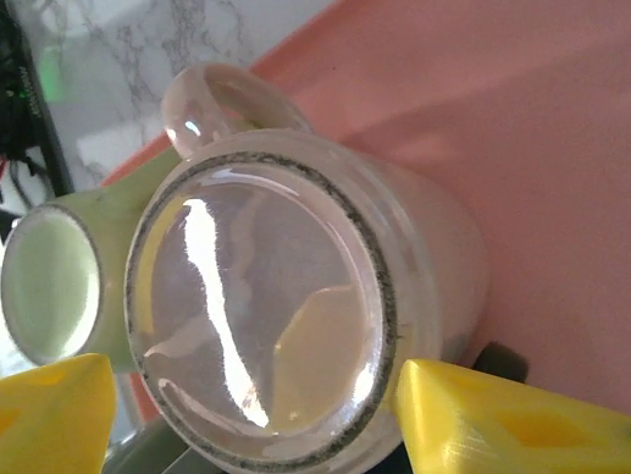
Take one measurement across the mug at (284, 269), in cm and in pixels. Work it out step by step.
Real size ≈ 8.2 cm
Edges: (183, 438), (355, 152)
Size in the image = √((355 - 183)² + (438 - 152)²) = 334 px
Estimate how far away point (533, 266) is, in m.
0.180
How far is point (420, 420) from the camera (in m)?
0.084
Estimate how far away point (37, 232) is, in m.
0.171
